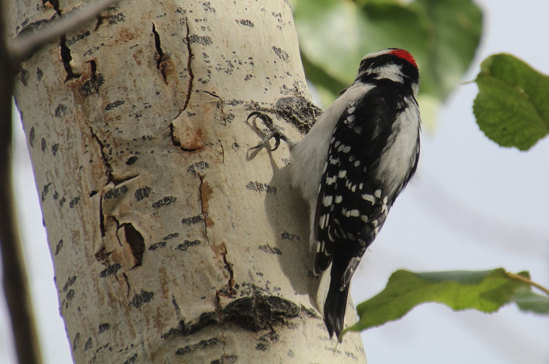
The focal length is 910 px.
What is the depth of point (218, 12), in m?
0.657
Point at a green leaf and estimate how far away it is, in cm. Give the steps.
Location: (438, 291)
Endpoints: (357, 306), (527, 276)
Size in pixels = √((527 - 357)² + (306 - 276)²) = 173 px
Actual size ≈ 9.0 cm
Depth = focal length · actual size / size in pixels = 910 · 9.0 / 173 = 47.3 cm
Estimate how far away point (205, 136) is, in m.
0.616
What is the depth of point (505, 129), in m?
0.507
